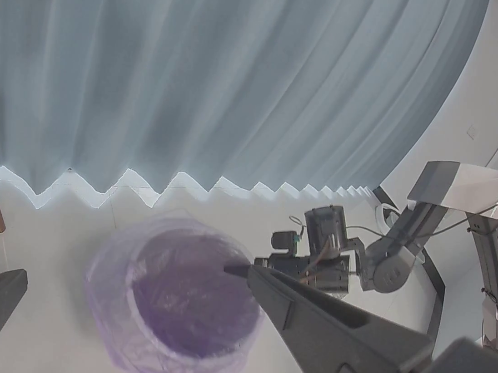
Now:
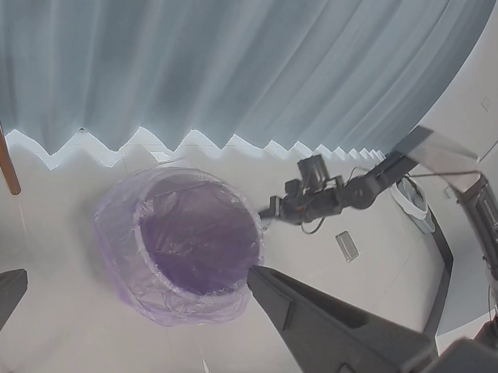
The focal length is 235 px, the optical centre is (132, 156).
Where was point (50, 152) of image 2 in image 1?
[37, 191]
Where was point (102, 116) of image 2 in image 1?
[91, 158]
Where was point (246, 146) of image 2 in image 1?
[234, 188]
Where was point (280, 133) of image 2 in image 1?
[267, 175]
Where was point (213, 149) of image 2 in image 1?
[201, 191]
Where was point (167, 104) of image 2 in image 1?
[156, 147]
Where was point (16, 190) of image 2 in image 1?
[0, 228]
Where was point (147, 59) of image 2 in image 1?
[137, 105]
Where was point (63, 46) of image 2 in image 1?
[54, 90]
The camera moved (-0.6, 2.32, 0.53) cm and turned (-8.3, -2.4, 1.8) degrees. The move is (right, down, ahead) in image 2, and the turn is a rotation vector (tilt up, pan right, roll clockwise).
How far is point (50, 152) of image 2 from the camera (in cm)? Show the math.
Same point in image 1: (37, 191)
Lens distortion: too large to triangulate
Depth by eye ≈ 61.4 cm
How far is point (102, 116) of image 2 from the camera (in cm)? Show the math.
Same point in image 1: (91, 158)
Lens distortion: small
With the camera's turn undone = (91, 158) rotated by (8.3, 2.4, -1.8) degrees = (100, 125)
Parallax in y = 125 - 116 = 9 px, too small to triangulate
Depth by eye ≈ 61.5 cm
